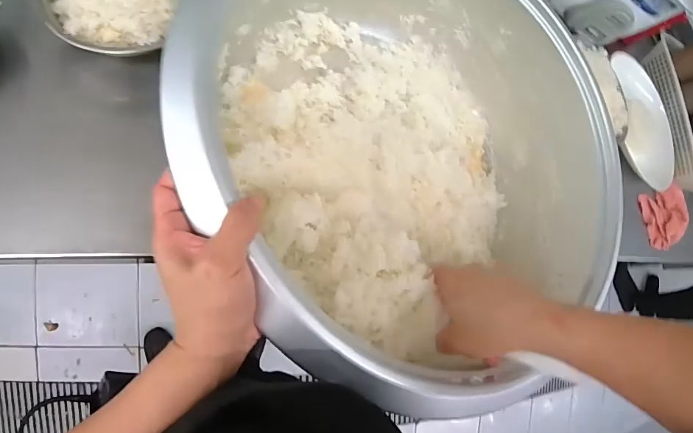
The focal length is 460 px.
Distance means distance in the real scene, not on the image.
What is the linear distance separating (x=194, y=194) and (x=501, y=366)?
0.855 feet

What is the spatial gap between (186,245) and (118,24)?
234mm

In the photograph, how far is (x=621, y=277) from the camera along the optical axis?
1.990m

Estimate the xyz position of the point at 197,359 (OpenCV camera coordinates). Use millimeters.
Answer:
(-82, 80, 234)

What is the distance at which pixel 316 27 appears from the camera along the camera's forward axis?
1.540 ft

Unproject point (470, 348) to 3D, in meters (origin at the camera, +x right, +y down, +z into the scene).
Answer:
(0.095, 0.094, 0.317)

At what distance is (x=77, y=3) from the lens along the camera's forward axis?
0.329 meters

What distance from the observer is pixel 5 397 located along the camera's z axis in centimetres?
93.1

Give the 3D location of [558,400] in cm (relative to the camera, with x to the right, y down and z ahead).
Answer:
(99.2, 76.8, 176.1)

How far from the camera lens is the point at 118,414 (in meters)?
0.230

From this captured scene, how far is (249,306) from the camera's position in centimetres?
24.3

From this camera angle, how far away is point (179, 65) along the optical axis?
260 millimetres

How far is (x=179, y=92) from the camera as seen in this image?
0.842 feet

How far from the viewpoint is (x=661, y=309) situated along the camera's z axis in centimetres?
218.9
